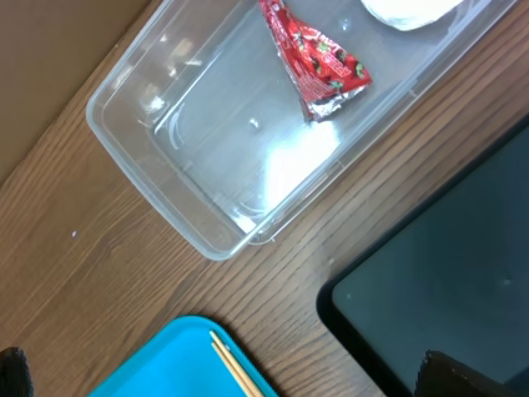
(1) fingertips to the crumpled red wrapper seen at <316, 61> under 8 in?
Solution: Nope.
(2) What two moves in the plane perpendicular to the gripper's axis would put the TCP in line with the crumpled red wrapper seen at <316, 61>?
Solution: 3.4 in right; 2.0 in up.
